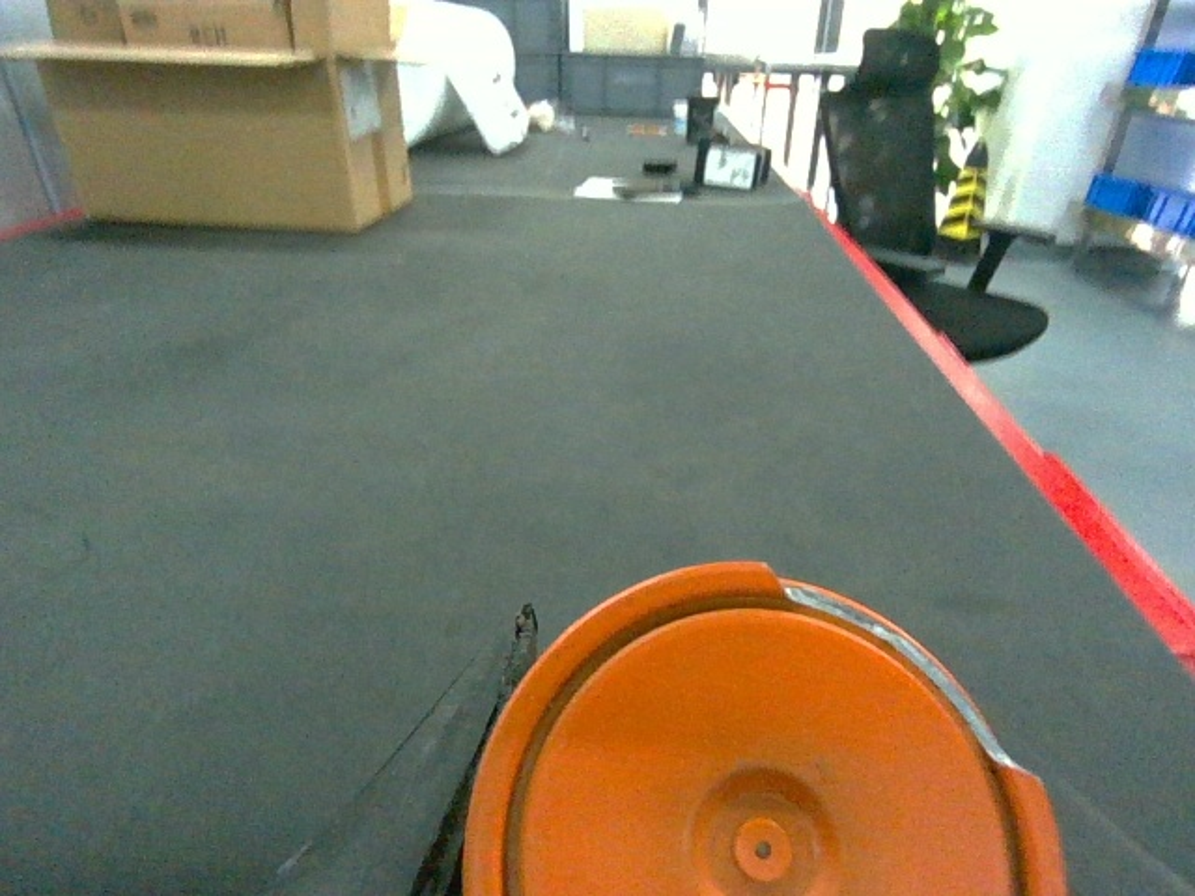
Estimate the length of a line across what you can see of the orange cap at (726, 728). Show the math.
Actual span ≈ 4.4 cm
Edge pixels: (493, 728), (990, 728)
Span in pixels = 990 - 493 = 497 px
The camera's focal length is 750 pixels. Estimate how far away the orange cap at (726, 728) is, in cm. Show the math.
Depth = focal length × actual span / span in pixels = 750 × 4.4 / 497 = 6.6 cm
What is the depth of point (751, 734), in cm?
6.5
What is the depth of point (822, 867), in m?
0.064
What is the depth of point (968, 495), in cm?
55.4
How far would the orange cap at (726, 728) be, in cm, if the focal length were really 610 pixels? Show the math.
Depth = focal length × actual span / span in pixels = 610 × 4.4 / 497 = 5.4 cm
